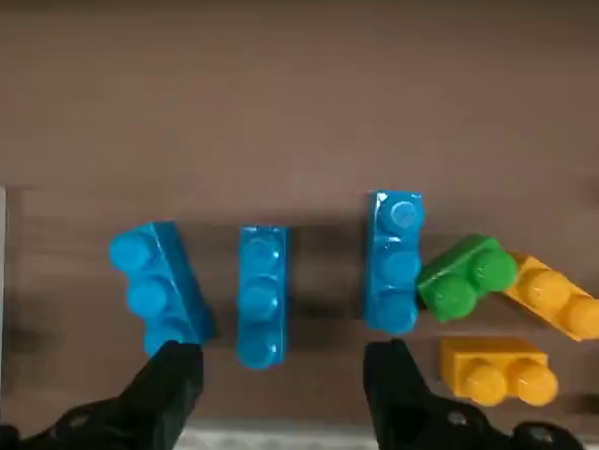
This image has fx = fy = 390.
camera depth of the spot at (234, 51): 306 millimeters
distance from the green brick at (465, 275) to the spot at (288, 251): 130 millimeters
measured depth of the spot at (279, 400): 309 millimeters
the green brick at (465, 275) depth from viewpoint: 257 millimeters
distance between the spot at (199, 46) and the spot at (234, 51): 28 millimeters
